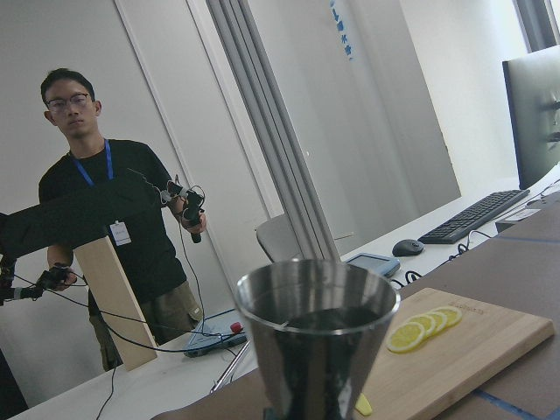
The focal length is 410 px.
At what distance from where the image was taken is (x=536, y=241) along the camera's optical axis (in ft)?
2.55

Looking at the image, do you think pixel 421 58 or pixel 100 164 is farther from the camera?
pixel 421 58

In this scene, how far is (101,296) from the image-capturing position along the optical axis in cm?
116.6

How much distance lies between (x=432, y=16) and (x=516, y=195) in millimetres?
1482

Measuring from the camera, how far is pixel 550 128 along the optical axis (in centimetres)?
110.6

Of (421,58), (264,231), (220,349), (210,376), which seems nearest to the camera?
(210,376)

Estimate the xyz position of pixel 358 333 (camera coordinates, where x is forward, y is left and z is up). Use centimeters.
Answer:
(16.9, -3.2, -5.1)

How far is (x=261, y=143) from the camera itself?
693mm

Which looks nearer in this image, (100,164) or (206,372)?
(206,372)

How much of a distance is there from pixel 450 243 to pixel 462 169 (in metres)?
1.38

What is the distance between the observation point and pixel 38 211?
1117 mm

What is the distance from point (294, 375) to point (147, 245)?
1.51m

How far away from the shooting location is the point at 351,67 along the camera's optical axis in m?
2.57

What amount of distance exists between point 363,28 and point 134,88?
4.844ft

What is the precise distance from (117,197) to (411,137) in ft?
6.40

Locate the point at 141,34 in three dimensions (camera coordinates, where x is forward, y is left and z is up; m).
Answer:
(2.453, 0.839, 1.074)

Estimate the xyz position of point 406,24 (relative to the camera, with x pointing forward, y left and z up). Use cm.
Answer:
(232.2, -72.0, 107.1)

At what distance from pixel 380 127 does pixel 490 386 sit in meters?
2.33

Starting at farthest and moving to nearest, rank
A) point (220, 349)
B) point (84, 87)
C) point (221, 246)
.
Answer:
point (221, 246) > point (84, 87) > point (220, 349)

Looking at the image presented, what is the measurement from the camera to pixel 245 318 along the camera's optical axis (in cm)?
18.8

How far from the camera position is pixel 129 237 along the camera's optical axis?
5.135 ft

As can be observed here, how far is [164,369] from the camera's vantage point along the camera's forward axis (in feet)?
3.65

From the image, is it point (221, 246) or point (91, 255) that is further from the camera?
point (221, 246)
